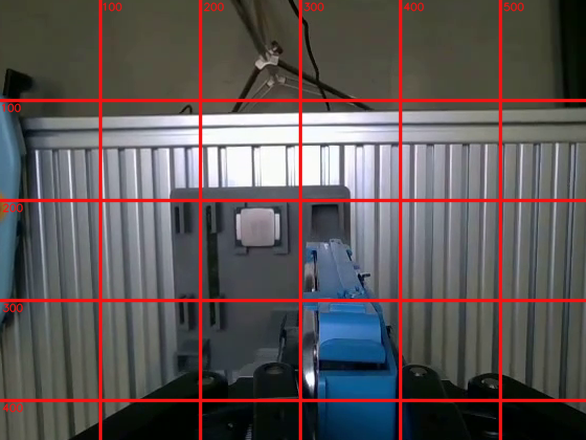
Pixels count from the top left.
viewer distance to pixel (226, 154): 47.7 cm
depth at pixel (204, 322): 48.4 cm
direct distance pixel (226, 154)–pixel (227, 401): 39.1 cm
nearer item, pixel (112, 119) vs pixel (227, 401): Pixel (227, 401)
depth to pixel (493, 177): 46.3 cm
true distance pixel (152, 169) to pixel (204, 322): 18.7 cm
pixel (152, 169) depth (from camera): 48.3 cm
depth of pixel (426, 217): 46.9 cm
